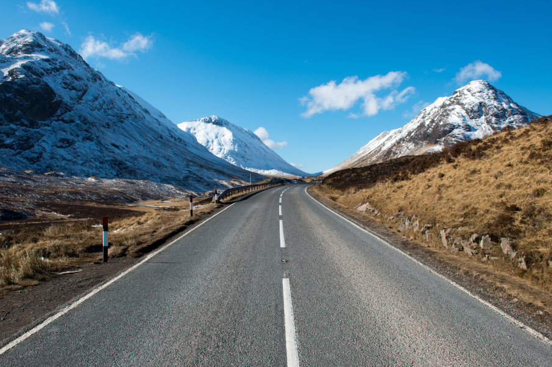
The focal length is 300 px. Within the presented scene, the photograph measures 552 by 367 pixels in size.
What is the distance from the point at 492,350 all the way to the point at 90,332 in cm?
492

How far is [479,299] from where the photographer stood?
4915mm

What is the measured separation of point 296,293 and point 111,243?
6574 millimetres

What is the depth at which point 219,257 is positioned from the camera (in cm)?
738

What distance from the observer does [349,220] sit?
1355cm

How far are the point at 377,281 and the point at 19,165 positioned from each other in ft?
271

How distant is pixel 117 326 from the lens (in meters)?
3.95

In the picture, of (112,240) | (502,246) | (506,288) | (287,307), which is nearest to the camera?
(287,307)

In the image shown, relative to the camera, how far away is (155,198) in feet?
183

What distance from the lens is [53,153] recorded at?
237ft

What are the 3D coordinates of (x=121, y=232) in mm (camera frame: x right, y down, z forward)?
(-6797, 2157, 13011)

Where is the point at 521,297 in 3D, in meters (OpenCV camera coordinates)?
(4.08, 1.91, 4.90)

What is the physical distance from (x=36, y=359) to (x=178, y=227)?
8678 mm

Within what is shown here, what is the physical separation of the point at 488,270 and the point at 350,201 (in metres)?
14.3

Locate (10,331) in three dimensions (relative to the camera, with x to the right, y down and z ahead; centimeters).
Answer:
(-351, 197, 390)

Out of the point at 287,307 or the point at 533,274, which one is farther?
the point at 533,274

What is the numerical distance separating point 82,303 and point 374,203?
14182 millimetres

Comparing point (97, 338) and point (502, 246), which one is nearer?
point (97, 338)

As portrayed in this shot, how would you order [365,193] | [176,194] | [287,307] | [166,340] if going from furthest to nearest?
[176,194] → [365,193] → [287,307] → [166,340]

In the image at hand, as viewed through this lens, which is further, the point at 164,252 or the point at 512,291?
the point at 164,252

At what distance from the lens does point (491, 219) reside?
303 inches

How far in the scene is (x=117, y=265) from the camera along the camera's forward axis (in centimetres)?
697

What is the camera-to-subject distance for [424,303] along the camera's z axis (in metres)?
4.67
